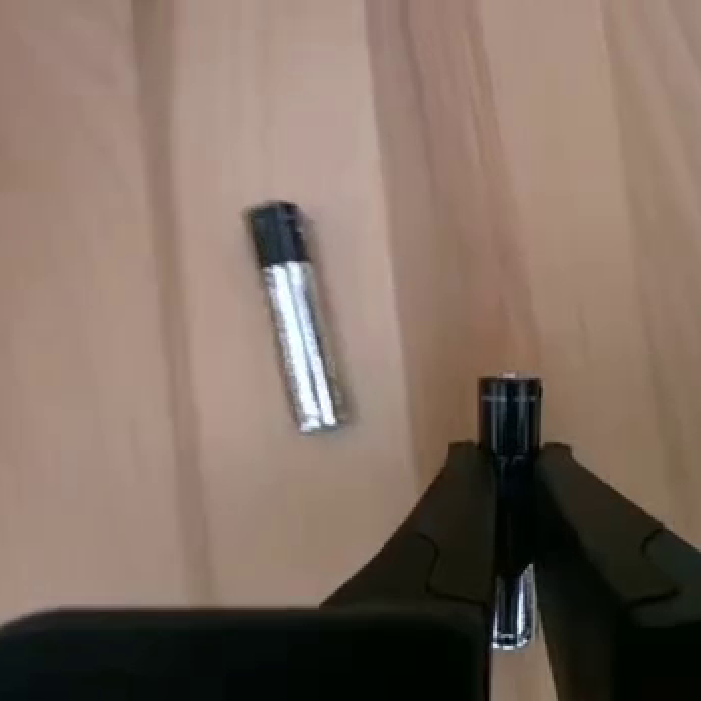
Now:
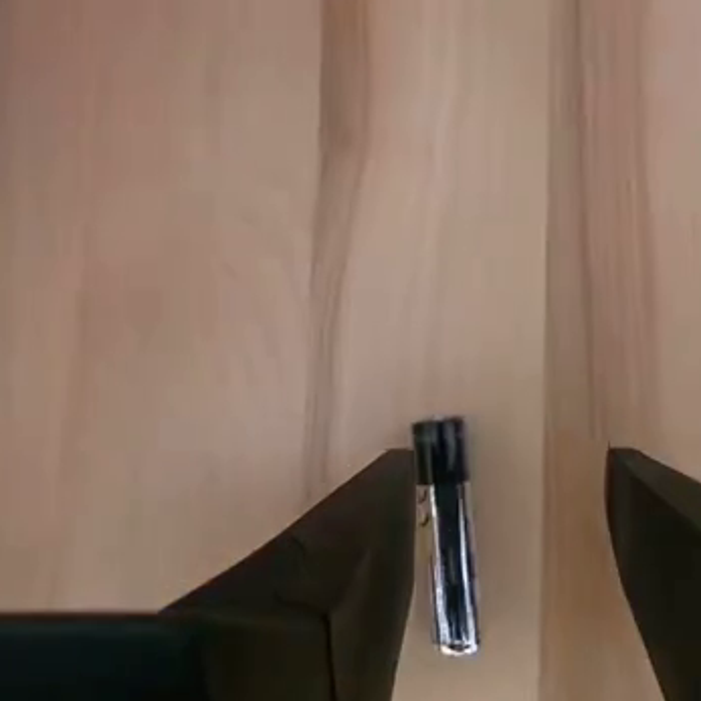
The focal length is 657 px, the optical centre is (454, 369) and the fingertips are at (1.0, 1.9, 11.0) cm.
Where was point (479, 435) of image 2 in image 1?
[316, 219]
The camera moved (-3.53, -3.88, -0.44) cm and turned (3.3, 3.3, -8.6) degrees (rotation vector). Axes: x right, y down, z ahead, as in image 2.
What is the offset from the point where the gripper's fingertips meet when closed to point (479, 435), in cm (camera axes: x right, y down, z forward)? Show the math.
Match in image 1: (316, 219)
Lens distortion: small
Without the rotation = (316, 219) rotated by (-3.3, -3.3, 8.6) degrees = (299, 235)
Shift in y = 235 - 435 = -200 px
Pixels from centre = 235 - 369 = -134 px
Depth = (focal length · move down - pixels from centre · move ahead) / shift = (657 · (-3.88) - (-134) · (-0.44)) / (-200) = (-2549.16 - 58.96) / (-200) = -2608.12 / (-200) = 13.0 cm
Right of the camera = (x - centre x) · depth / focal length = (479 - 454) · 13.0 / 657 = 0.5 cm
Down from the camera = (y - centre y) · depth / focal length = (435 - 369) · 13.0 / 657 = 1.3 cm
Offset = (right, down, depth) - fingertips = (0.5, 1.3, 13.0) - (1.0, 1.9, 11.0) = (-0.5, -0.6, 2.0) cm
If I closed now, would that point be between the fingertips? no
